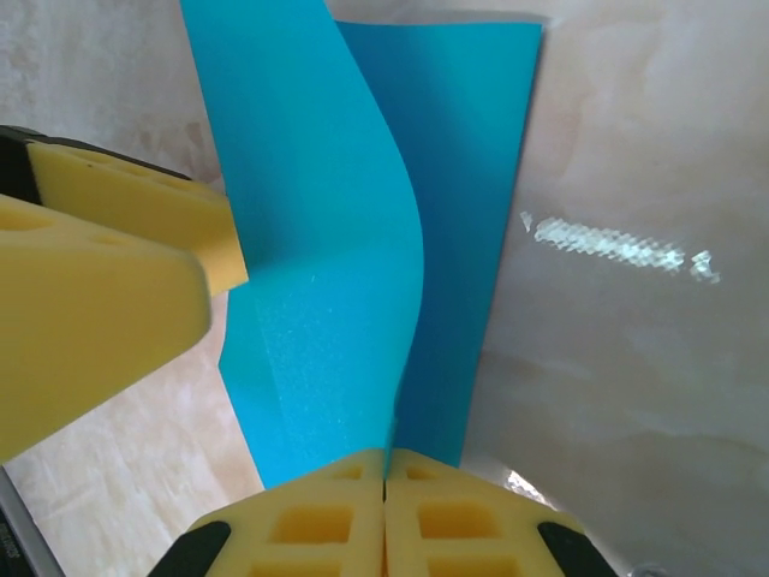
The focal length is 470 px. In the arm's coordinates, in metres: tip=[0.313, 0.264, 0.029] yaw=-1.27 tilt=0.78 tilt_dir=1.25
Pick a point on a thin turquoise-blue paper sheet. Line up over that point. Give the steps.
Thin turquoise-blue paper sheet: pixel (367, 138)
Going straight down, the gripper lands at: (432, 449)
Error right in the image ≈ -0.008 m
Error up in the image ≈ 0.068 m
Image right, in the arm's axes = (cos(yaw), sin(yaw)) = (cos(-1.27), sin(-1.27)) = (0.296, -0.955)
Image up, in the arm's axes = (-sin(yaw), cos(yaw)) = (0.955, 0.296)
Move = error right * image right + error up * image up = -0.008 * (0.296, -0.955) + 0.068 * (0.955, 0.296) = (0.063, 0.028) m
Goal = tip + move = (0.313, 0.264) + (0.063, 0.028) = (0.376, 0.292) m
Distance to move = sqrt(0.063^2 + 0.028^2) = 0.069 m
Lined up to begin with (within 0.02 m)? 0.069 >= 0.02, so no
